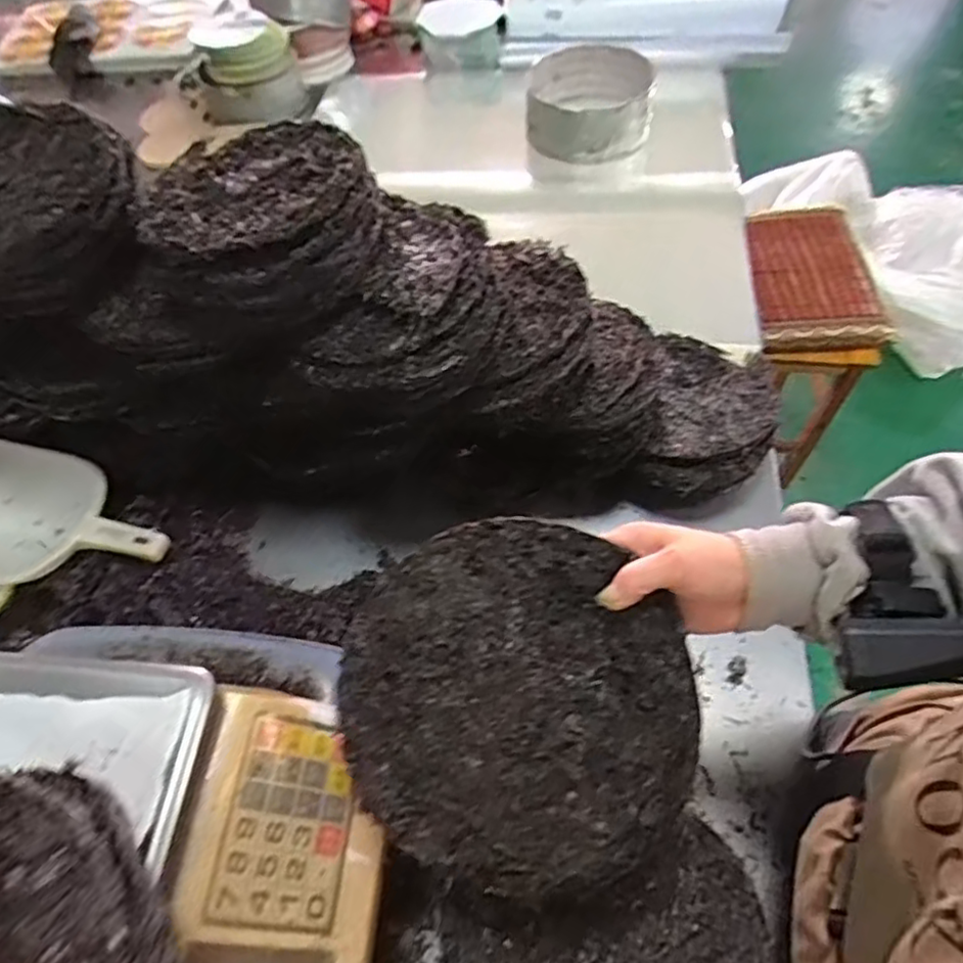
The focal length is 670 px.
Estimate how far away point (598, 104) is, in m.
1.032
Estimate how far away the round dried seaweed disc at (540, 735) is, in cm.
37.4
